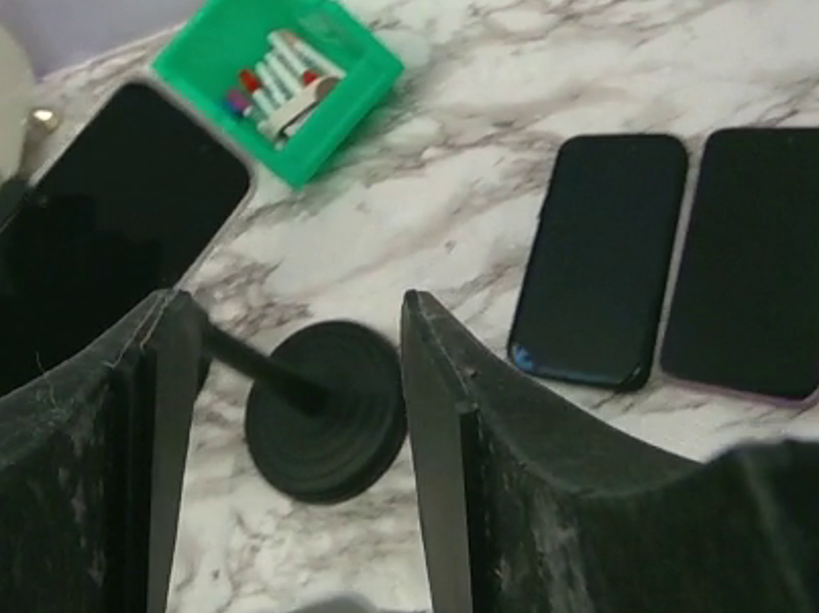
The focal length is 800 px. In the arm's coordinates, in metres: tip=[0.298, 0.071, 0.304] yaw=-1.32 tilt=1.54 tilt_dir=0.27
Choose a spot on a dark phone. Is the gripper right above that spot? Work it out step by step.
Dark phone: pixel (123, 214)
Spot straight below the gripper: (664, 602)
Error right in the image ~ -0.132 m
Error up in the image ~ 0.124 m
Image right, in the arm's axes = (cos(yaw), sin(yaw)) = (cos(-1.32), sin(-1.32)) = (0.248, -0.969)
Image up, in the arm's axes = (-sin(yaw), cos(yaw)) = (0.969, 0.248)
Move = error right * image right + error up * image up = -0.132 * (0.248, -0.969) + 0.124 * (0.969, 0.248) = (0.087, 0.159) m
Target = tip + move = (0.298, 0.071) + (0.087, 0.159) = (0.385, 0.230) m
Distance to move = sqrt(0.087**2 + 0.159**2) = 0.181 m
Lined up (within 0.02 m)? 0.181 >= 0.02, so no
